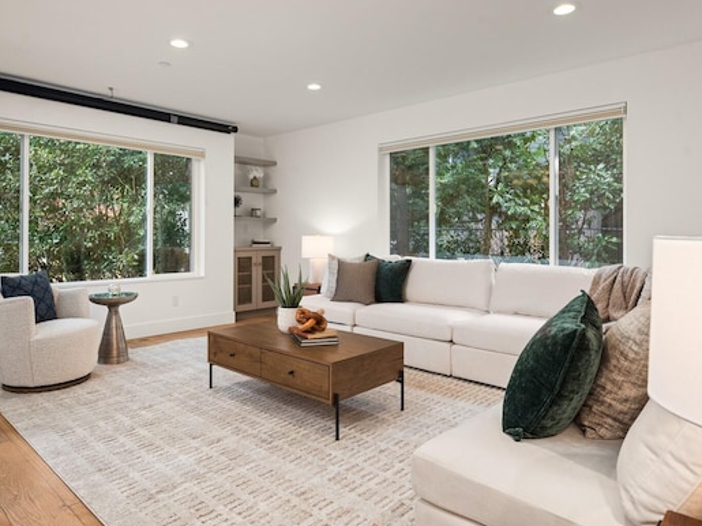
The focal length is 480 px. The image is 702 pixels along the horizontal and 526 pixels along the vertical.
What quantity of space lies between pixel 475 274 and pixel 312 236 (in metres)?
2.35

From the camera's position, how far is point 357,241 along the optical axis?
5827 millimetres

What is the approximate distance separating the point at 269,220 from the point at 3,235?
3.31 m

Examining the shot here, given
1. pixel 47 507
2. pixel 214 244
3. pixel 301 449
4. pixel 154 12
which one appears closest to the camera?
pixel 47 507

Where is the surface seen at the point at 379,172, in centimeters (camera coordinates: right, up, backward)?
(33, 105, -565)

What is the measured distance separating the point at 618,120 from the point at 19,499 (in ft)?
15.6

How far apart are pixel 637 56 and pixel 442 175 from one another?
6.46 ft

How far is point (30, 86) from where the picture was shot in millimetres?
4217

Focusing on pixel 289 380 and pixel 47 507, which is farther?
pixel 289 380

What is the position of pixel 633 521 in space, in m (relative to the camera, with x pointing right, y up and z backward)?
(0.67, -0.61, -1.17)

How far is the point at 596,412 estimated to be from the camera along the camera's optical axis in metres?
1.58

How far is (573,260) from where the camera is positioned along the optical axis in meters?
4.43

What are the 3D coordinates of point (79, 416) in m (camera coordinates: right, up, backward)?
(-1.68, -0.95, -2.88)

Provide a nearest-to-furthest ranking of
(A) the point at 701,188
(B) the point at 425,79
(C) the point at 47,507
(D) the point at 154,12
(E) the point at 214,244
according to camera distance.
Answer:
(C) the point at 47,507 → (D) the point at 154,12 → (A) the point at 701,188 → (B) the point at 425,79 → (E) the point at 214,244

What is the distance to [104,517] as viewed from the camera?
185cm

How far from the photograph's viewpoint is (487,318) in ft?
12.7

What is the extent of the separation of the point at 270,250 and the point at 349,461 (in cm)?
462

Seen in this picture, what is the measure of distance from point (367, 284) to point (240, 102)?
2376 mm

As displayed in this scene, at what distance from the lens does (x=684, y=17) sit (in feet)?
10.6

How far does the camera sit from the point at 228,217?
6.04 metres

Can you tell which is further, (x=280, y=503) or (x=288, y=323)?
(x=288, y=323)

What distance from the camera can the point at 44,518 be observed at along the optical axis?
1842 mm
